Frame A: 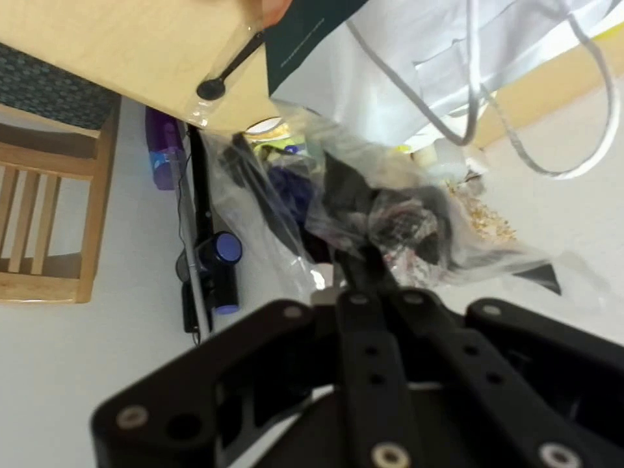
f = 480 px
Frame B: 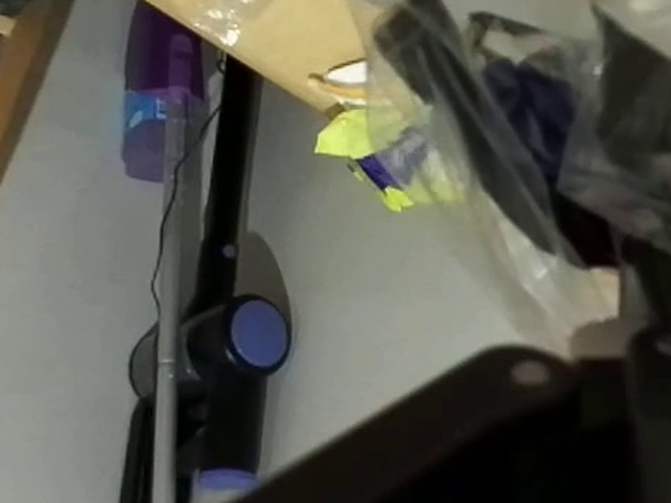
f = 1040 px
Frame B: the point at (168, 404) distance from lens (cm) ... 125.6
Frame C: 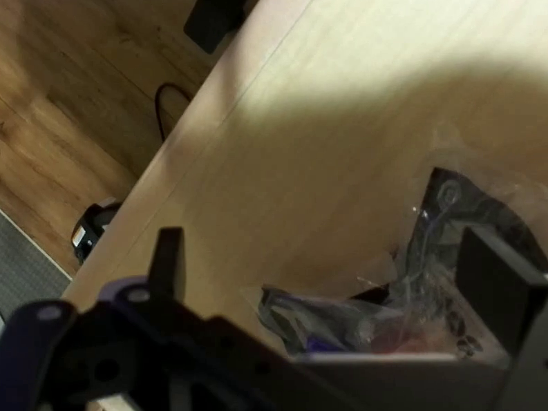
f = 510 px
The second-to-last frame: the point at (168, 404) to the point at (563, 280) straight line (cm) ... 105.6
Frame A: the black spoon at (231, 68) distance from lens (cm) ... 62.9
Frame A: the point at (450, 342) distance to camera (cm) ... 10.4
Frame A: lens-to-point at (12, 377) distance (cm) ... 98.0
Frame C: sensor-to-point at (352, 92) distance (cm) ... 25.5
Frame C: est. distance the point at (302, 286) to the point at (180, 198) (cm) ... 9.1
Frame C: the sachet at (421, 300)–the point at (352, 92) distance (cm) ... 10.8
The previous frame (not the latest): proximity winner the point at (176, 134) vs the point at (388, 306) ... point at (388, 306)
